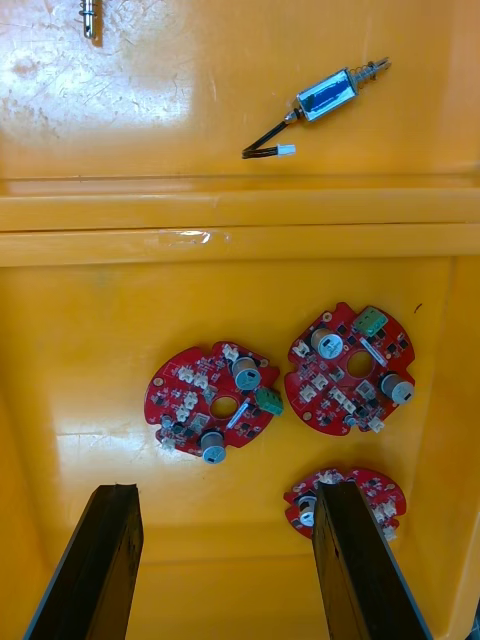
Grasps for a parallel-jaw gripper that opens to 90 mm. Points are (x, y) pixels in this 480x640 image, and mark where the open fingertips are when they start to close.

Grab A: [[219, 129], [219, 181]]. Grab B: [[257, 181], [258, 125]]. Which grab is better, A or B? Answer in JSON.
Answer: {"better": "B", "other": "misses"}

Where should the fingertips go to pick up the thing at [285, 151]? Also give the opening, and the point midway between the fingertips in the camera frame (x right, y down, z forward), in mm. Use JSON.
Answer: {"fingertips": [[261, 128], [262, 179]], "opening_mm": 26, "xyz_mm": [17, -84, 211]}

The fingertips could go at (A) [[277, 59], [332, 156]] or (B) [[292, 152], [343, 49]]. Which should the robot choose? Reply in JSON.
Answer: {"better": "A", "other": "blocked"}

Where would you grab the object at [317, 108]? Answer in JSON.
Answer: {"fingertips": [[299, 69], [329, 135]]}

